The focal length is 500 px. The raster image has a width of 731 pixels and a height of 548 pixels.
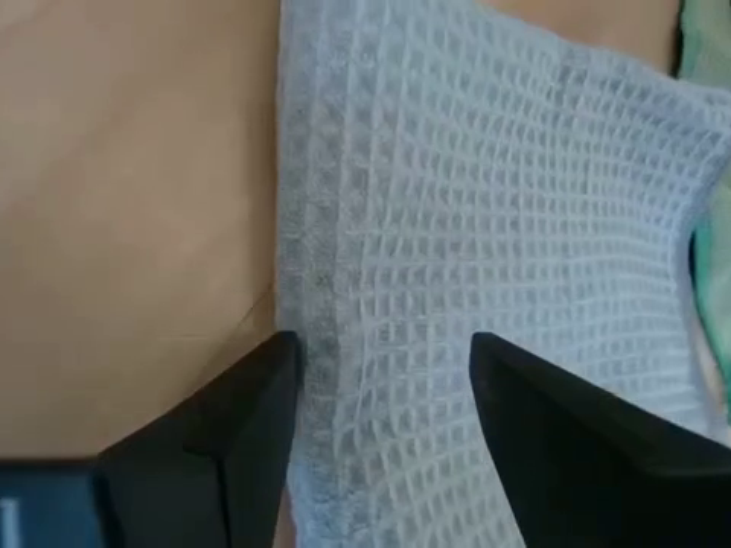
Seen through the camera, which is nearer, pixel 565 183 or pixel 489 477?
pixel 489 477

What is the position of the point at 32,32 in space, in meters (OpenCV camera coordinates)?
(-0.059, -0.043, 0.083)

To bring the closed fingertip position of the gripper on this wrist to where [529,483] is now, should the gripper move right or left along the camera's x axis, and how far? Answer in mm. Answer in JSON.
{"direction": "right", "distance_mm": 23}

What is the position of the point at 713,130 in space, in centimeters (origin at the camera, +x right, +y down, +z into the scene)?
(14.5, -6.0, 21.5)

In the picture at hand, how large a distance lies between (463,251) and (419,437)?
5.2 cm

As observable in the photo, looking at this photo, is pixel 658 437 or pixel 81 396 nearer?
pixel 658 437

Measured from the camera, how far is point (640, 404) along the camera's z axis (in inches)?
7.95

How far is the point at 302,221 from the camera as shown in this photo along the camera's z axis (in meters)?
0.112

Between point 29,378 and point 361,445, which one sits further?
point 361,445

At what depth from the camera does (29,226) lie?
0.082 metres

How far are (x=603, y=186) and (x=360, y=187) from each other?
4.66 inches

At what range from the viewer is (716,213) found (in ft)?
0.804

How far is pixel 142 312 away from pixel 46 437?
27 millimetres

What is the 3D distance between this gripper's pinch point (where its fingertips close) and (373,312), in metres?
0.014

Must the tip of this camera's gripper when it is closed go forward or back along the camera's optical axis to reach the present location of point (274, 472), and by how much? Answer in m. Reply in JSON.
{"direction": "back", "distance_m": 0.025}

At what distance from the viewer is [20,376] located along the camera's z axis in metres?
0.081

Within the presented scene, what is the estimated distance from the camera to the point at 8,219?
80mm

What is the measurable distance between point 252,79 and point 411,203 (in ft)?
0.161

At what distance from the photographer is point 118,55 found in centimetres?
9.1

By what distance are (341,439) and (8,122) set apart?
0.297 ft

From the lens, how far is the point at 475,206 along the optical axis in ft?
0.479

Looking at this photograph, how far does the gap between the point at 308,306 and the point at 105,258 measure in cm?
4.3

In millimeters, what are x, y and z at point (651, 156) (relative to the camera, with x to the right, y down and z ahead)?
(115, -48, 207)

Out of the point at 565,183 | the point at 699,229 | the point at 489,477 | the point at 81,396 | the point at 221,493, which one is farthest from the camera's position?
the point at 699,229

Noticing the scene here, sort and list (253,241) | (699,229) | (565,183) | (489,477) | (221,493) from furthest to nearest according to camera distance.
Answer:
1. (699,229)
2. (565,183)
3. (489,477)
4. (253,241)
5. (221,493)

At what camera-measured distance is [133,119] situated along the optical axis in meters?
0.093

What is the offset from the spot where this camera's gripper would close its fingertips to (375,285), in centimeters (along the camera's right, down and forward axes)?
(-0.1, -1.6, 1.1)
